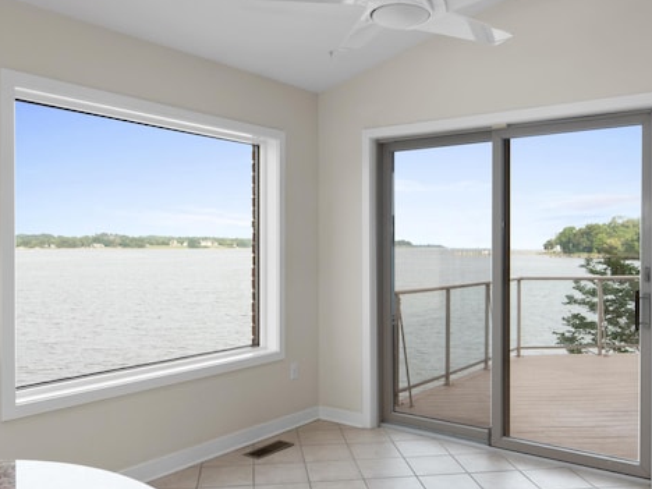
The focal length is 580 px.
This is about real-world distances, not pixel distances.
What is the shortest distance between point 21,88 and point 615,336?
11.6 ft

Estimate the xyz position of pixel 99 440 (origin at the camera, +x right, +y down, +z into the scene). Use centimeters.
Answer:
(-122, 106, 314)

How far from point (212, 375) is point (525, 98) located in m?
2.67

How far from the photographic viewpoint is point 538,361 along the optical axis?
3795 mm

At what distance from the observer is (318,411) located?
4.65m

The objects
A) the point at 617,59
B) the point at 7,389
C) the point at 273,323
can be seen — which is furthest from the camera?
the point at 273,323

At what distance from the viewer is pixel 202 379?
12.2 ft

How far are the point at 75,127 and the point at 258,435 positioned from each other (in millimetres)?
2353

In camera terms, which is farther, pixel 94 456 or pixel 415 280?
pixel 415 280

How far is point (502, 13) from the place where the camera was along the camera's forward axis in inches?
149

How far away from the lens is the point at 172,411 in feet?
11.6

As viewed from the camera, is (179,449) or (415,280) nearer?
(179,449)

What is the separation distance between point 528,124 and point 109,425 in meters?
3.10

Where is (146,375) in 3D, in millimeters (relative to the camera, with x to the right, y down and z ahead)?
(-1056, 774, 3441)

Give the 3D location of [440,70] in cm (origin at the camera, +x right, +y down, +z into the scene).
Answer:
(79, -120, 403)

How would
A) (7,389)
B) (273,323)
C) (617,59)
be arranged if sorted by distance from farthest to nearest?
(273,323) > (617,59) > (7,389)

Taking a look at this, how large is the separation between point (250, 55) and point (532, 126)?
1878mm

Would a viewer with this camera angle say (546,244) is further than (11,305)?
Yes

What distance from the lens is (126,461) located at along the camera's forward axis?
3.27 metres

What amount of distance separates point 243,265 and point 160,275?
729 mm

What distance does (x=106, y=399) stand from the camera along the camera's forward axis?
10.4 feet

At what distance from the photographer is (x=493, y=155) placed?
3908 mm

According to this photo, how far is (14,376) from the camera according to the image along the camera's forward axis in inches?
110
